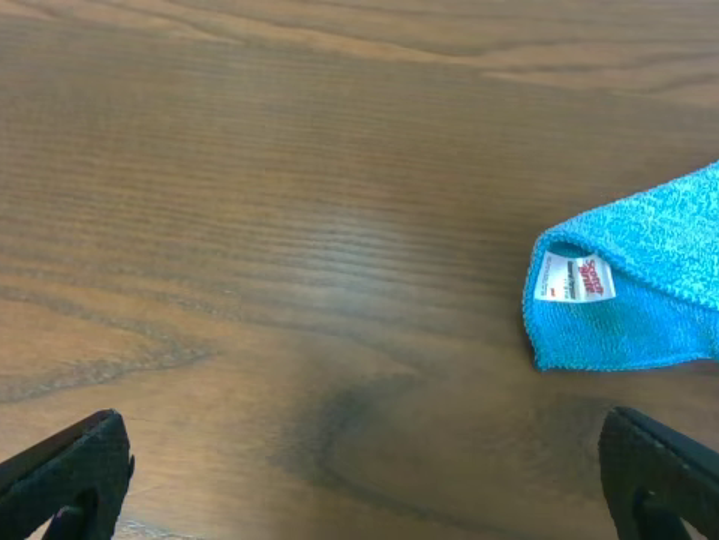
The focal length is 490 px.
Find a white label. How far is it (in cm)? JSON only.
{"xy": [575, 279], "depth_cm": 20.1}
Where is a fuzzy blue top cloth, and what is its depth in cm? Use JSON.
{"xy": [718, 245], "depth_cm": 19.8}
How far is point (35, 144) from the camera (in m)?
0.23
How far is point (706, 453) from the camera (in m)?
0.07
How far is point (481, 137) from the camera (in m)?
0.25
